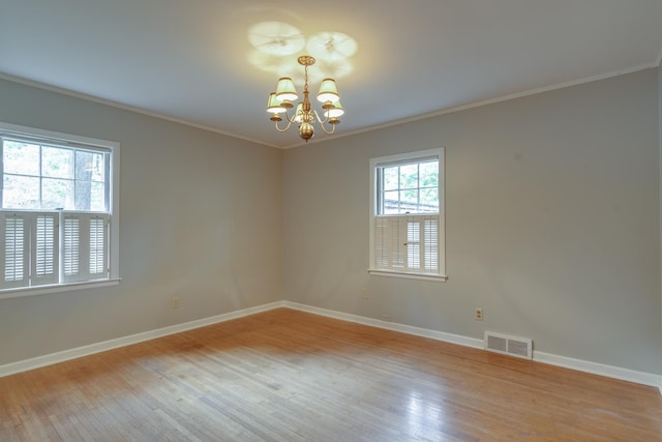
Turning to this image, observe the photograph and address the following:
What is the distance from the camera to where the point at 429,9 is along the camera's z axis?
210cm

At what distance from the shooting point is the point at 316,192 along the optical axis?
17.0 ft

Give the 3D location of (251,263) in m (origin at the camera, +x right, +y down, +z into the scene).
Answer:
(-1.19, 0.64, 5.15)

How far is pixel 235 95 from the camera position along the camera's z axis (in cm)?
345

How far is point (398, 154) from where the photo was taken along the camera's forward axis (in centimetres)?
430

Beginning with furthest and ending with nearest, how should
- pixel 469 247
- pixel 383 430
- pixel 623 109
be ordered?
pixel 469 247 → pixel 623 109 → pixel 383 430

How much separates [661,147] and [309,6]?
292cm

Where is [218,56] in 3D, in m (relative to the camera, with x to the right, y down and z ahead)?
(-0.87, -1.28, 2.65)

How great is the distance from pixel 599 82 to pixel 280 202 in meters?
4.23

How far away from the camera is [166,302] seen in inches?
163

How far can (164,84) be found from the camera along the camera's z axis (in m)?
3.18

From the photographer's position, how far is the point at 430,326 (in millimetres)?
4012

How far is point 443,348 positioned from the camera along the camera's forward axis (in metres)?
3.68

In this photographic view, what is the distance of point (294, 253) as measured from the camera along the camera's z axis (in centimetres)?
549

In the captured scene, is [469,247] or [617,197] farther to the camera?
[469,247]

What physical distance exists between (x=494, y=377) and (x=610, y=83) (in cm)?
275

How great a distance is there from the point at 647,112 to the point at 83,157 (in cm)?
523

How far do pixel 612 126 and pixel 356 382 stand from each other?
3.13 metres

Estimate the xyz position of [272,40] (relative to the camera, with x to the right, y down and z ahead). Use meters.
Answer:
(-0.41, -1.28, 2.42)

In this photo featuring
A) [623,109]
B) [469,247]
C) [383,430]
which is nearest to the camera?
[383,430]

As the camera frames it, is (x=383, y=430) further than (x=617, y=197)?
No

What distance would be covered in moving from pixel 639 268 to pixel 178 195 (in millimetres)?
4753

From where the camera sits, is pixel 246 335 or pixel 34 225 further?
pixel 246 335
